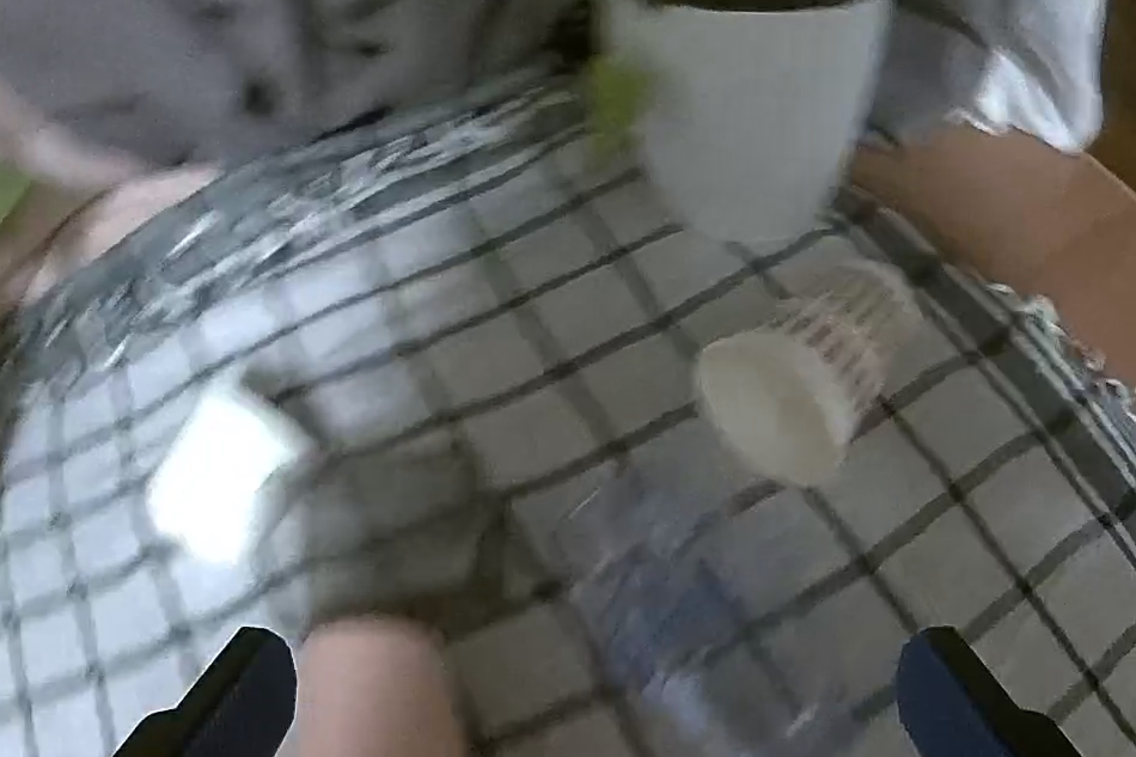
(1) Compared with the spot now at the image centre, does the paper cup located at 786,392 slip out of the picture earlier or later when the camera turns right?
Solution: later
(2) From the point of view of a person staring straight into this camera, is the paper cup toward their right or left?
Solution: left
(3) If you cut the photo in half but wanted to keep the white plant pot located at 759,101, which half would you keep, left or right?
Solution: right
